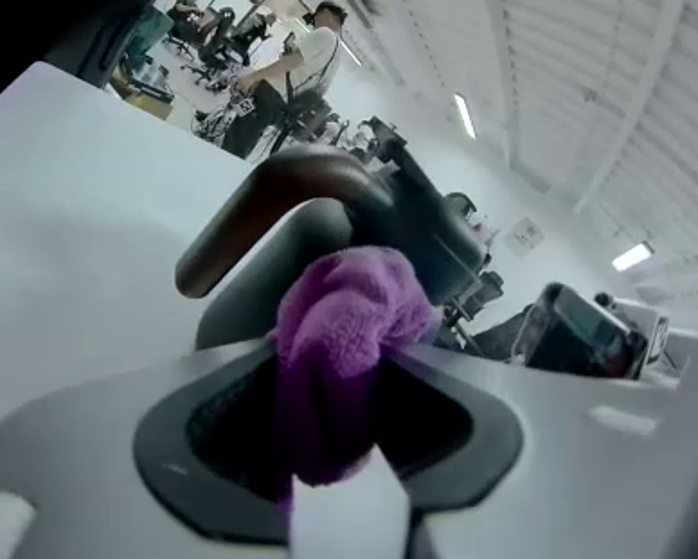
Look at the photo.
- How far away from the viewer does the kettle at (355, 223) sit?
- 15.6 centimeters
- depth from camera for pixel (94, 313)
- 15.9 centimeters
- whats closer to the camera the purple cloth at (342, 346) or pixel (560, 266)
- The purple cloth at (342, 346)
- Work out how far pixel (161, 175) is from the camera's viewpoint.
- 30.5 centimeters
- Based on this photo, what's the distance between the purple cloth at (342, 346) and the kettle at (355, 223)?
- 8.2 centimeters
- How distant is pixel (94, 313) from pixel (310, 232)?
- 17.7 centimeters
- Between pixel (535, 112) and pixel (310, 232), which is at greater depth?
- Pixel (535, 112)
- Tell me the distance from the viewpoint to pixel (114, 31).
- 19.8 centimeters
